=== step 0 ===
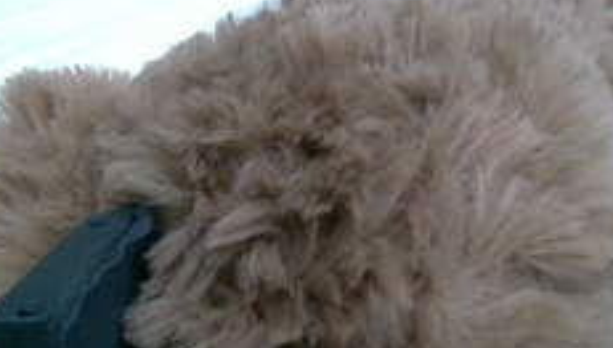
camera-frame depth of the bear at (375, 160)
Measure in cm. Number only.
7.8
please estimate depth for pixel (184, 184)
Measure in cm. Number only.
8.6
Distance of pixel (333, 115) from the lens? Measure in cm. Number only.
8.2
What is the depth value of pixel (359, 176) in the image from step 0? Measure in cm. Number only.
7.8
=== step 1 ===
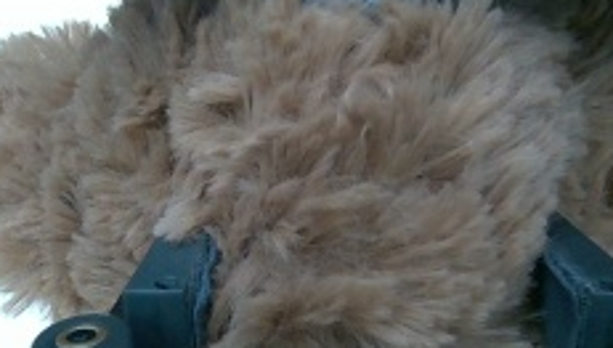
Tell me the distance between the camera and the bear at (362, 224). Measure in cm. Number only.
7.8
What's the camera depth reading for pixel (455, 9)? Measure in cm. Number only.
8.7
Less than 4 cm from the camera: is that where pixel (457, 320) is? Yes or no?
No.
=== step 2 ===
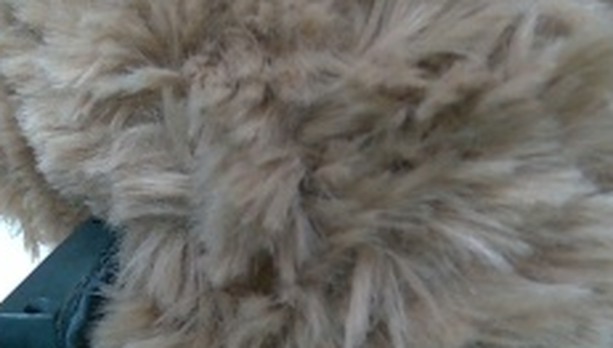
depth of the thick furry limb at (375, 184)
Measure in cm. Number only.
7.1
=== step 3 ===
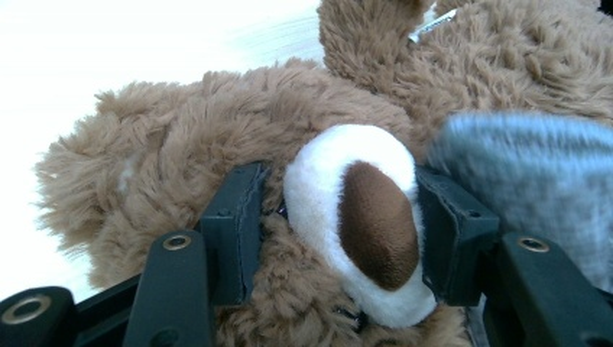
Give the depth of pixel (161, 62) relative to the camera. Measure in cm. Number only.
20.6
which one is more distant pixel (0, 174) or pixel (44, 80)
pixel (44, 80)
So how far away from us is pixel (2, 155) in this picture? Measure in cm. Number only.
15.9
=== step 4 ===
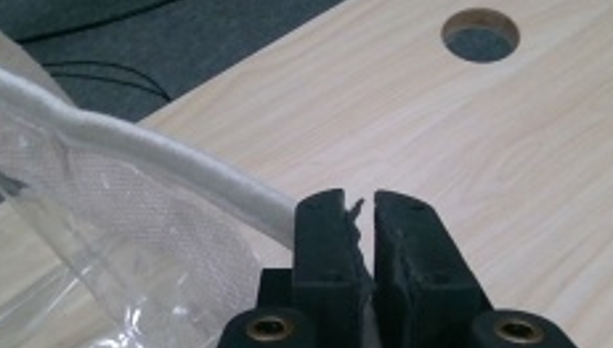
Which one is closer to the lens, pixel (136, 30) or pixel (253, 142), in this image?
pixel (253, 142)
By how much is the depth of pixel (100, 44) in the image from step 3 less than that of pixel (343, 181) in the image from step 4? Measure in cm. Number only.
13.3
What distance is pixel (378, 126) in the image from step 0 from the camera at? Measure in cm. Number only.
8.0
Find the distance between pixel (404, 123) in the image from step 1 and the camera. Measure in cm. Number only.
8.0
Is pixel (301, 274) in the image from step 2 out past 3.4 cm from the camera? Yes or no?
Yes.
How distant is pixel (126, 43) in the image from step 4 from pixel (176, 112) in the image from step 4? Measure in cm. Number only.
106.1
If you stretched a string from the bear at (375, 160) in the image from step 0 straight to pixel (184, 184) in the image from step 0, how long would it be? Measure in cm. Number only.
2.9
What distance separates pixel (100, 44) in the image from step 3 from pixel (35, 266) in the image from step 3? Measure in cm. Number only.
13.8
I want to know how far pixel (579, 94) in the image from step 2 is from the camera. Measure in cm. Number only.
7.0
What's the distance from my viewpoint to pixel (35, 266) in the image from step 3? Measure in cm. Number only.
14.4
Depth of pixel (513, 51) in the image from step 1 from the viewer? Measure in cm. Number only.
8.6
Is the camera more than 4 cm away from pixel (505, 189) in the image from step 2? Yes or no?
Yes.
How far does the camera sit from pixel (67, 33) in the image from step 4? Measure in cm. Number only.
139.7
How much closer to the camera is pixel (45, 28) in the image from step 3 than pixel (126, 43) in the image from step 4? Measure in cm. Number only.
115.7
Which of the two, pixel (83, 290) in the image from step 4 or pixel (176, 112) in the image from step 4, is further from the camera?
pixel (176, 112) in the image from step 4
